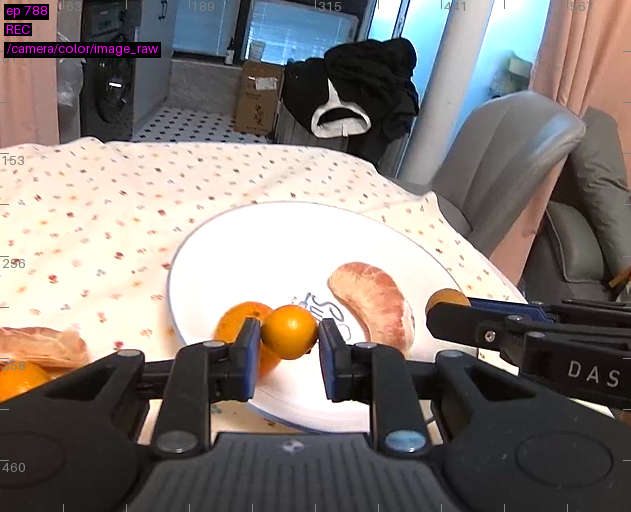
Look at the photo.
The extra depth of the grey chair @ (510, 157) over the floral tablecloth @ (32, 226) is 70.2 cm.
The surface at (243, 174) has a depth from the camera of 43.0 cm.
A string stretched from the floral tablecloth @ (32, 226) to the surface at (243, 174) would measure 23.7 cm.
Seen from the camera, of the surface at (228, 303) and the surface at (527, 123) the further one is the surface at (527, 123).
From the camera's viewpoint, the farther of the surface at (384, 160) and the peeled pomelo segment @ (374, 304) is the surface at (384, 160).
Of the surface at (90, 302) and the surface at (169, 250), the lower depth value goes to the surface at (90, 302).
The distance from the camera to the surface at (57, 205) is 30.2 cm.
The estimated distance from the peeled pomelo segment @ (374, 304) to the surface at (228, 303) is 10.2 cm.
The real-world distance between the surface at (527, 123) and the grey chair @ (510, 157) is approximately 11.4 cm.
